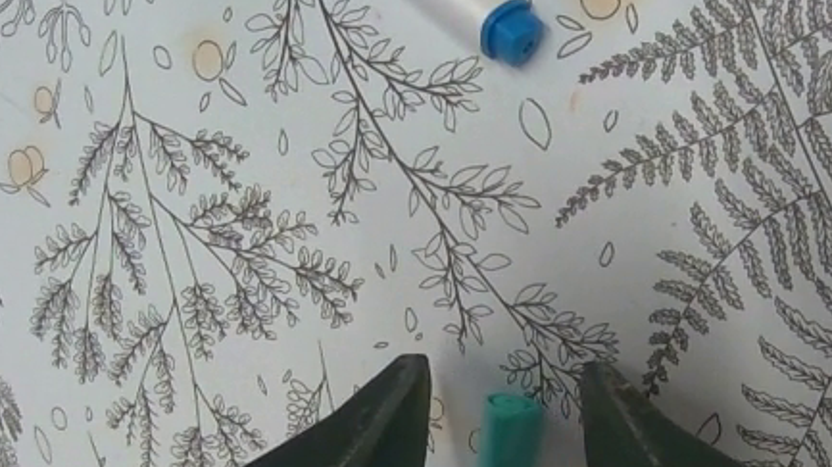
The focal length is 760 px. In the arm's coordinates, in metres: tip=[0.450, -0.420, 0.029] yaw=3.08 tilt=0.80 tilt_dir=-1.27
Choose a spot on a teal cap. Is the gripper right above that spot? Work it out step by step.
Teal cap: pixel (512, 431)
Going straight down, the gripper lands at: (521, 362)
Gap right in the picture ≈ 0.001 m
Gap up in the picture ≈ -0.012 m
Picture right, in the arm's axes = (cos(yaw), sin(yaw)) = (cos(3.08), sin(3.08)) = (-0.998, 0.062)
Picture up, in the arm's axes = (-sin(yaw), cos(yaw)) = (-0.062, -0.998)
Move = gap right · picture right + gap up · picture up = 0.001 · (-0.998, 0.062) + (-0.012) · (-0.062, -0.998) = (0.000, 0.012) m
Goal = tip + move = (0.450, -0.420) + (0.000, 0.012) = (0.450, -0.408) m
Distance to move = √(0.000² + 0.012²) = 0.012 m
Lined up (within 0.02 m)? 0.012 < 0.02, so yes
